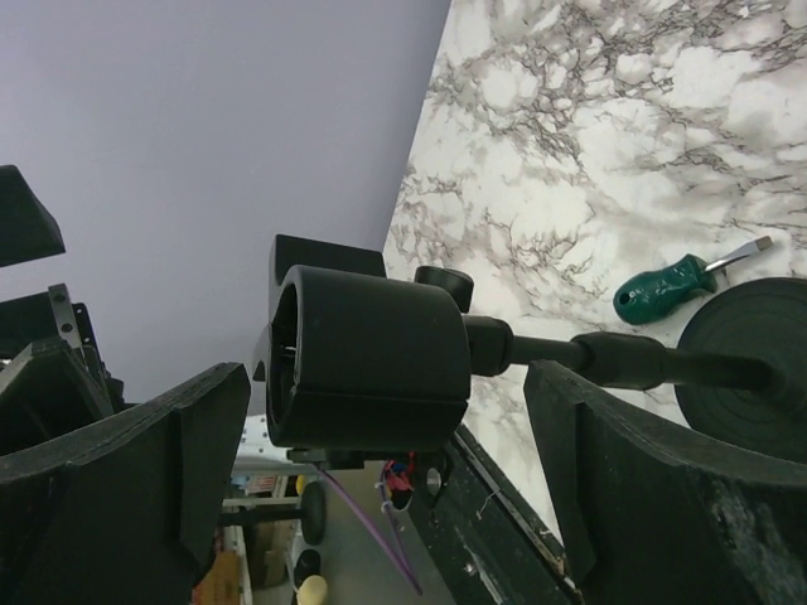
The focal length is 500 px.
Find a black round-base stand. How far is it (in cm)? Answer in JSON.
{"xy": [312, 501], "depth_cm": 88.9}
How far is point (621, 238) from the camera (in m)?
0.379
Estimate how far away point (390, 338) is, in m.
0.107
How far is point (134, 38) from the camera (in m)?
0.608
